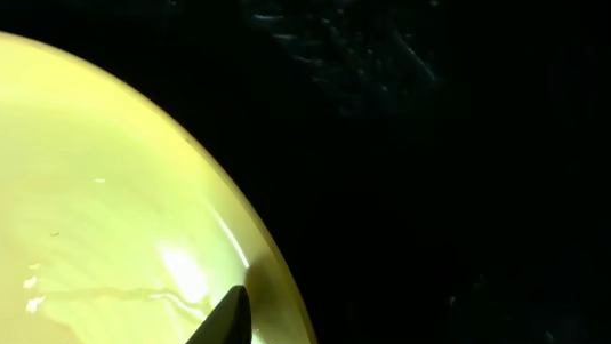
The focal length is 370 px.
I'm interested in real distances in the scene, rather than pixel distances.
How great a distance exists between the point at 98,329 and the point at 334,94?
0.094 meters

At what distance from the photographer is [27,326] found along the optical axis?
0.105 m

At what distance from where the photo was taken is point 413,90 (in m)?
0.092

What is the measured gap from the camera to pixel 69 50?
9.6cm

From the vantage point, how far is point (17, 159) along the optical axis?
4.01 inches

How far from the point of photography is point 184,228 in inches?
3.87

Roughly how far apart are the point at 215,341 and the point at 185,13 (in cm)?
7.7

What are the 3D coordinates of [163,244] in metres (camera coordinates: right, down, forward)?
(-0.039, 0.020, 0.100)

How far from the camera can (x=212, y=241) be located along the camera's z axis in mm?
97

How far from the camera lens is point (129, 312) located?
0.102 m

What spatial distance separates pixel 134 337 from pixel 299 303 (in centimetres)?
5.0

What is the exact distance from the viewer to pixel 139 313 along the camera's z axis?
101 mm

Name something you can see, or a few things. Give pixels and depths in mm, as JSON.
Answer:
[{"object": "black tray", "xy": [471, 144], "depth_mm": 93}, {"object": "yellow plate", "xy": [72, 202], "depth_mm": 102}]

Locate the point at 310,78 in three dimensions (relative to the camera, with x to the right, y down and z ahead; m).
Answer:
(0.001, -0.023, 0.093)
